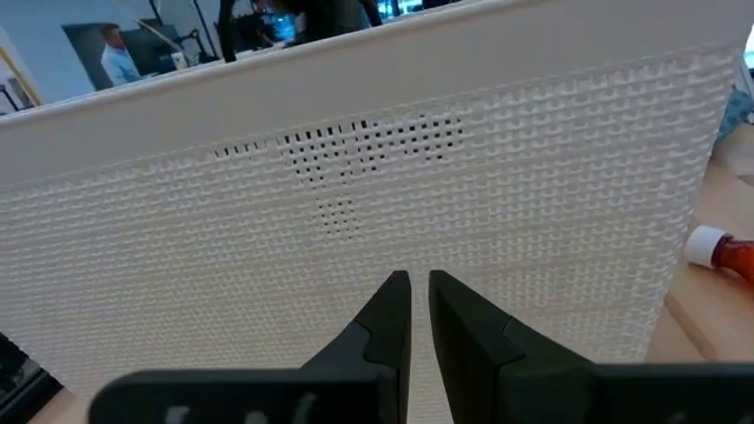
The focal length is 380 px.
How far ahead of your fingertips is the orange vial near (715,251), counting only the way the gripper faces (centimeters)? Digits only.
16.7
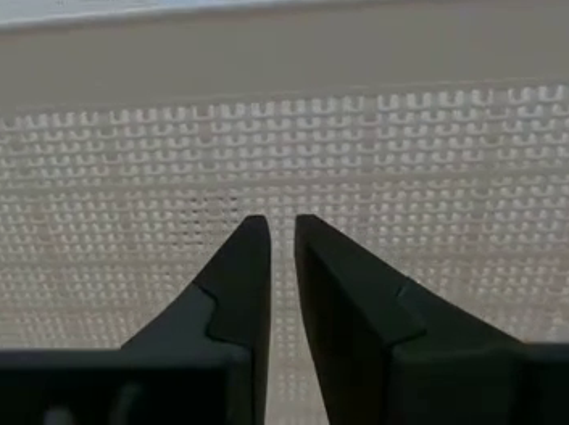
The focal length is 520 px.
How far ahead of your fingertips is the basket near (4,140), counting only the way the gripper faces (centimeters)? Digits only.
4.0
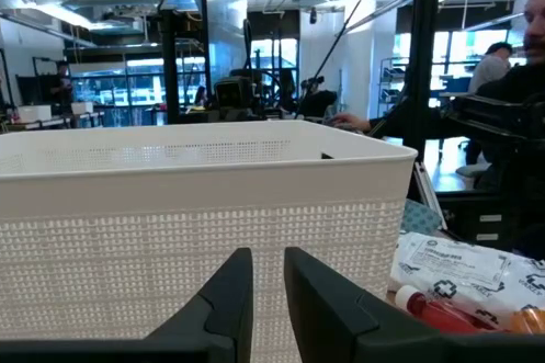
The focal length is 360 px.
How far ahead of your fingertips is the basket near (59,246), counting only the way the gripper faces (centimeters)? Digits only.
7.2
